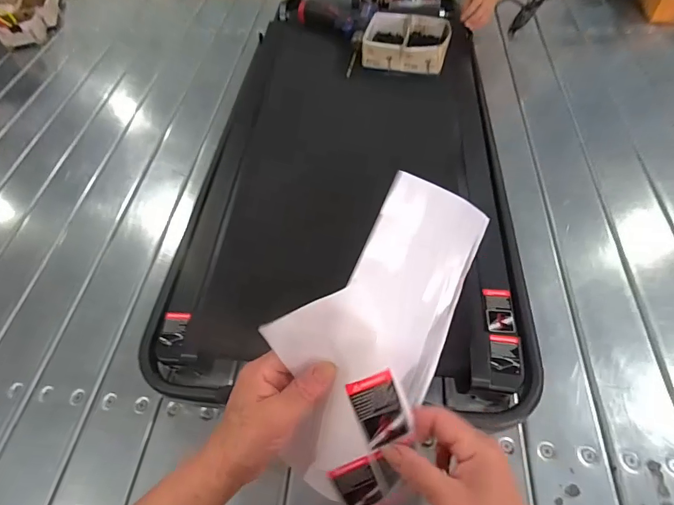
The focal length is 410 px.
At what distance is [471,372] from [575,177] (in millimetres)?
534

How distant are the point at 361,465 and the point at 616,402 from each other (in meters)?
0.445

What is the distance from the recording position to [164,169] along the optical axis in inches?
34.71

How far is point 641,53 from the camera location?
1.080 metres

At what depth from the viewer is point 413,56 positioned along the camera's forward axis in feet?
2.860

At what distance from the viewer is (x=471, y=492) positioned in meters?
0.276

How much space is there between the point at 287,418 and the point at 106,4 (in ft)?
5.521

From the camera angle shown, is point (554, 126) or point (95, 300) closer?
point (95, 300)

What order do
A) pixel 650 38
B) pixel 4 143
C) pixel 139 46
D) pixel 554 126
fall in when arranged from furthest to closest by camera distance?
pixel 139 46 → pixel 650 38 → pixel 4 143 → pixel 554 126

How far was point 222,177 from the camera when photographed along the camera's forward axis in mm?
753

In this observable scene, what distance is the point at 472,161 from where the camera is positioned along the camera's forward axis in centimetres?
73.2

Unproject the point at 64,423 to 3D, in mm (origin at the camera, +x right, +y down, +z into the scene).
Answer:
(-387, 243, 573)

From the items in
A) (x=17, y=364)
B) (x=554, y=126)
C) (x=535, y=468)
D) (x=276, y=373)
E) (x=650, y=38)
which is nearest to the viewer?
(x=276, y=373)

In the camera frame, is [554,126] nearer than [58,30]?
Yes

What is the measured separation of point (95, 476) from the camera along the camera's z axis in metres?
0.536

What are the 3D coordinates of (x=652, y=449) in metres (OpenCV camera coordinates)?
(0.404, 0.252, 0.544)

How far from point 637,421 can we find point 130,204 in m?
0.924

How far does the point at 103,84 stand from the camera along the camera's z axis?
1.097 m

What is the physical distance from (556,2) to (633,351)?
3.649ft

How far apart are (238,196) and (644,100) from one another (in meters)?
0.962

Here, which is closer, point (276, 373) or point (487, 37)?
point (276, 373)

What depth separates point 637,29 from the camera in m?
1.160

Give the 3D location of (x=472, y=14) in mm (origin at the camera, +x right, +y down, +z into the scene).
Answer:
(307, -545, 937)
